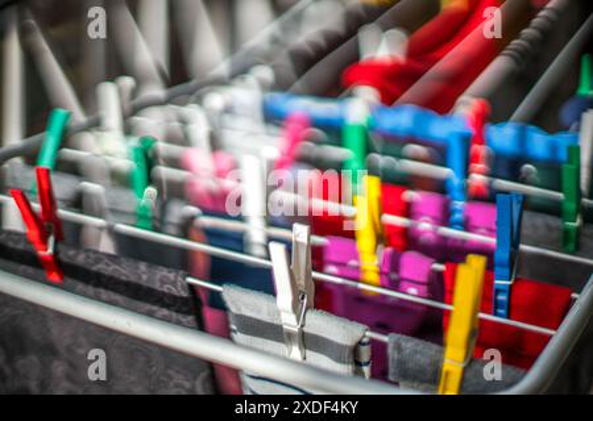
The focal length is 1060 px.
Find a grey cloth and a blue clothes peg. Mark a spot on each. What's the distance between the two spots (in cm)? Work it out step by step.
Grey cloth: pixel (318, 340), depth ≈ 60.2 cm
Blue clothes peg: pixel (506, 249), depth ≈ 60.5 cm
Offset in the image plane ≈ 11.9 cm
Depth offset = 60.5 − 60.2 = 0.3 cm
Total distance = √(offset in the image plane² + depth offset²) = √(11.9² + 0.3²) = 11.9 cm
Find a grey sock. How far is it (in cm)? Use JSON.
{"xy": [430, 362], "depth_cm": 58.3}
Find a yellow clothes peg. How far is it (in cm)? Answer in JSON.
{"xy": [463, 322], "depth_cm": 55.7}
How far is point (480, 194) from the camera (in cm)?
73.8
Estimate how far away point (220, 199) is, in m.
0.775
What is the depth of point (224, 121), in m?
0.848
